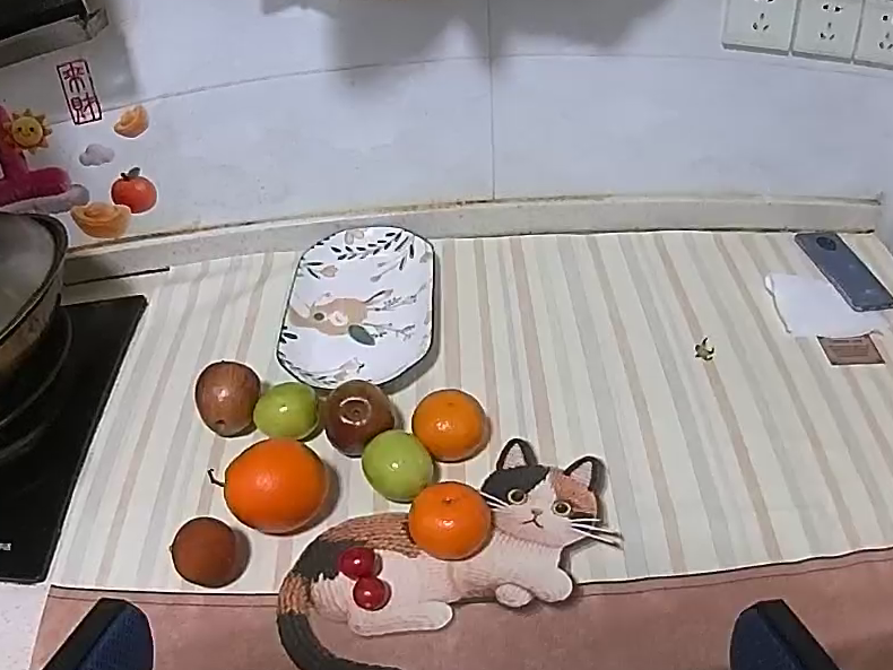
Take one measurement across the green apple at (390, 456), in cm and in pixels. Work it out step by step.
True span ~ 5.7 cm
Edges: (374, 437), (418, 490)
Apparent span = sqrt((418 - 374)**2 + (490 - 437)**2) = 69 px
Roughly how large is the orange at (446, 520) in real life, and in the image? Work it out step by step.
True span ~ 6.7 cm
Edges: (407, 520), (492, 520)
Apparent span = 492 - 407 = 85 px
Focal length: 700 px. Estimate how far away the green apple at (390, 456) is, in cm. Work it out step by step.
Distance = focal length * true span / apparent span = 700 * 5.7 / 69 = 57.8 cm
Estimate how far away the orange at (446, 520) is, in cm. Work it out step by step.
Distance = focal length * true span / apparent span = 700 * 6.7 / 85 = 55.2 cm
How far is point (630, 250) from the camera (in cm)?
81.4
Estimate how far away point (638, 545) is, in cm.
54.4
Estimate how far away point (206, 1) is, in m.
0.616
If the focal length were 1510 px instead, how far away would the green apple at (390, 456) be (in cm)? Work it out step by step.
Distance = focal length * true span / apparent span = 1510 * 5.7 / 69 = 124.7 cm
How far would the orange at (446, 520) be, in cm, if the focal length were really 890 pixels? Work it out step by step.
Distance = focal length * true span / apparent span = 890 * 6.7 / 85 = 70.2 cm
